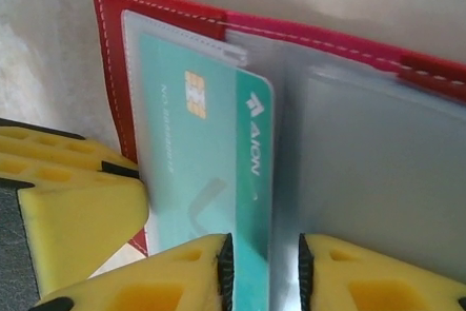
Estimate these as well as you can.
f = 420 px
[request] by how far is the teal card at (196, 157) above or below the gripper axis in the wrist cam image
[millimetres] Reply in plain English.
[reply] Relative to where the jaws point in the wrist view, the teal card at (196, 157) is 9mm up.
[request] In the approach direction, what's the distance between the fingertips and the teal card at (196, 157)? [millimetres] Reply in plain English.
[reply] The axial distance from the jaws to the teal card at (196, 157) is 25mm.
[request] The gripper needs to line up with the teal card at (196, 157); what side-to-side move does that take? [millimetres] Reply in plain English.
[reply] The off-center distance of the teal card at (196, 157) from the gripper centerline is 19mm to the left.
